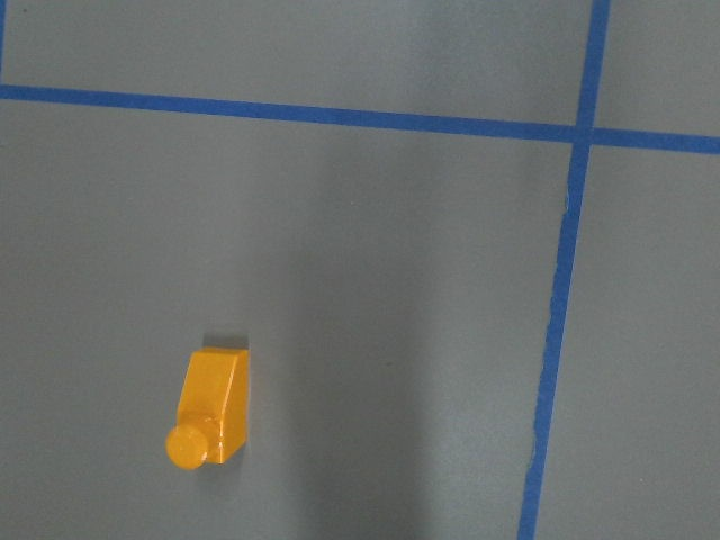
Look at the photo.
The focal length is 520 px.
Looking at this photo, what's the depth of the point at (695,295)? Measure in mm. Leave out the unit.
307
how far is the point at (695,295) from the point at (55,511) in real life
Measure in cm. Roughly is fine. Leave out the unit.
45
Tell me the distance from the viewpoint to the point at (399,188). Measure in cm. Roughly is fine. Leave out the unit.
33
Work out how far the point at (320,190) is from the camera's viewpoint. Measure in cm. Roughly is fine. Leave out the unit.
34
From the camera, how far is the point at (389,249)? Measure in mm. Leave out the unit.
332
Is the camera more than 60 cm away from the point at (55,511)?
No.
